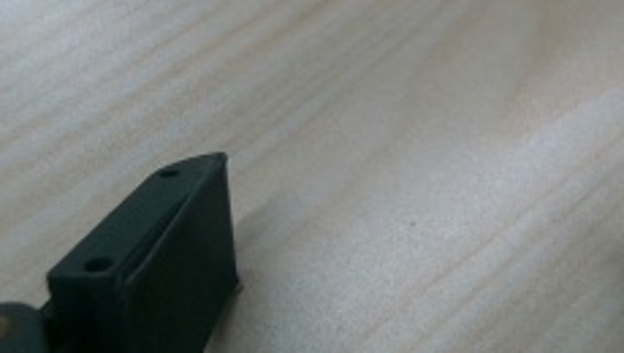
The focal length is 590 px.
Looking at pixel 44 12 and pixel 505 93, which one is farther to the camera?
pixel 44 12

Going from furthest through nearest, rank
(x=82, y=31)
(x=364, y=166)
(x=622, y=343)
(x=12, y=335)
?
(x=82, y=31)
(x=364, y=166)
(x=622, y=343)
(x=12, y=335)

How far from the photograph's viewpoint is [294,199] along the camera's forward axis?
114 mm

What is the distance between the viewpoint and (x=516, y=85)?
0.120 metres

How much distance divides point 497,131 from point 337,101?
1.33 inches

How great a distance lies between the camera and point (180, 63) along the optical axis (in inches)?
5.21

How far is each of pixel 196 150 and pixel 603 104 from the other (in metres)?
0.084

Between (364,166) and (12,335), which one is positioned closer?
(12,335)

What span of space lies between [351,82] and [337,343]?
2.12 inches

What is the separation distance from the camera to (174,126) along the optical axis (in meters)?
0.125

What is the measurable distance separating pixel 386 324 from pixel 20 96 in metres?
0.090

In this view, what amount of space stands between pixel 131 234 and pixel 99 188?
0.166 ft

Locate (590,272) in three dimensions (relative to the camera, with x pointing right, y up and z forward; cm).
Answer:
(5.0, -1.7, 10.1)

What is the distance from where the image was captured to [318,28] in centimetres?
13.3

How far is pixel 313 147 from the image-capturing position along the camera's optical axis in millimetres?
119

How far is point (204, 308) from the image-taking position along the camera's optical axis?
86 millimetres

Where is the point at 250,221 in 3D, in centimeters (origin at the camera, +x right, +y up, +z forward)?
(-1.1, -0.8, 11.3)

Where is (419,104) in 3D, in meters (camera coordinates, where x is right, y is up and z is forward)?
(0.023, 0.015, 0.121)

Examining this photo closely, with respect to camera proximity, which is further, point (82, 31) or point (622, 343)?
point (82, 31)

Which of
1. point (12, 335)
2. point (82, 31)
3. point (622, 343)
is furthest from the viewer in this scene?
point (82, 31)

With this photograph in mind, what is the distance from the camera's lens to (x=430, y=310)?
101mm

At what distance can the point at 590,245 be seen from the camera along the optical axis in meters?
0.103

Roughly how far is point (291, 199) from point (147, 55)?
0.049 m
